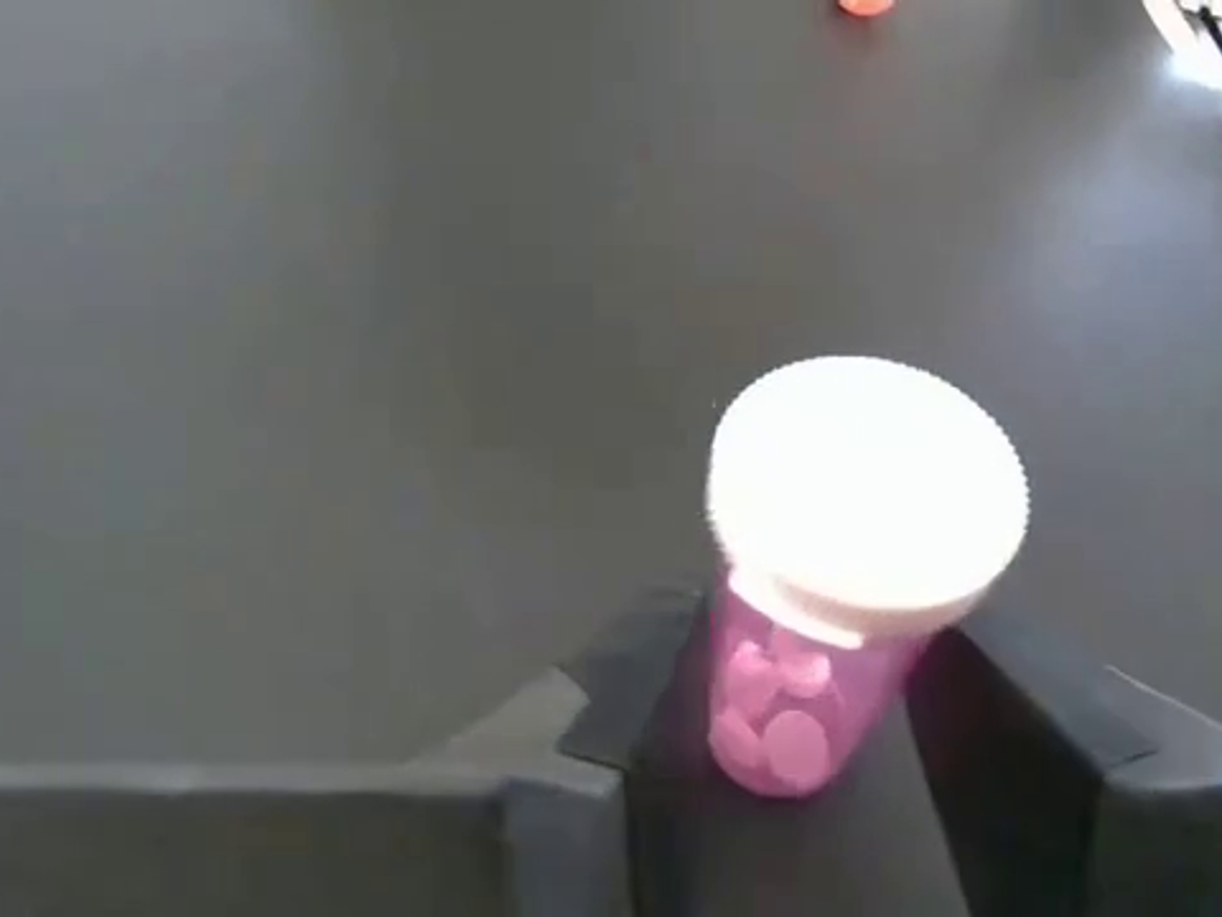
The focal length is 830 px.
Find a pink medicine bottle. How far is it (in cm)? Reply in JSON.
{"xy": [864, 495], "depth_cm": 6.9}
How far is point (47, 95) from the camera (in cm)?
18.1
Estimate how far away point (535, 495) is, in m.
0.138
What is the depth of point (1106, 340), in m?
0.185
